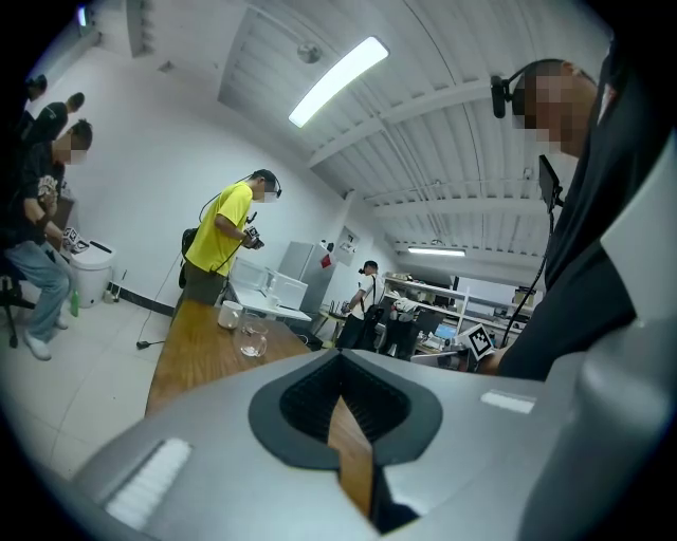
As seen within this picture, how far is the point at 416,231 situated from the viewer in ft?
10.853

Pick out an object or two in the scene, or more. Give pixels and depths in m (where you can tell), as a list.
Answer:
- taller glass [251,339]
- mug [229,314]: 0.571 m

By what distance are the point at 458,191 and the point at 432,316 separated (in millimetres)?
2061

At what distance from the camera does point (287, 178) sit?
209.0 centimetres

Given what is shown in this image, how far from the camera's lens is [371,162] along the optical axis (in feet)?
6.610

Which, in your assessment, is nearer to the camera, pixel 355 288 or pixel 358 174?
pixel 358 174

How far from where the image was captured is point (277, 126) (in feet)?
5.737

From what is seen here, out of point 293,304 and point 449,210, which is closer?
point 293,304

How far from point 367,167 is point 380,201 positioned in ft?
2.650

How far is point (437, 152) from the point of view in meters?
1.424

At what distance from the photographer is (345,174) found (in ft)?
8.140

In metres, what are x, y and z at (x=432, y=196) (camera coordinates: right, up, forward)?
(1.465, 1.136, 2.127)

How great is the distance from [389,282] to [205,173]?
414.9 cm

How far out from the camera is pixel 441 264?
3498 millimetres

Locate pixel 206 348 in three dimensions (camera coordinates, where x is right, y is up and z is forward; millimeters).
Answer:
(-406, -247, 386)

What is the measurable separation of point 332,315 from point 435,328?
5.874 ft

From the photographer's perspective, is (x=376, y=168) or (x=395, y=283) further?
(x=395, y=283)

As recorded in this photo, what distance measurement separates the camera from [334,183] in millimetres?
2663
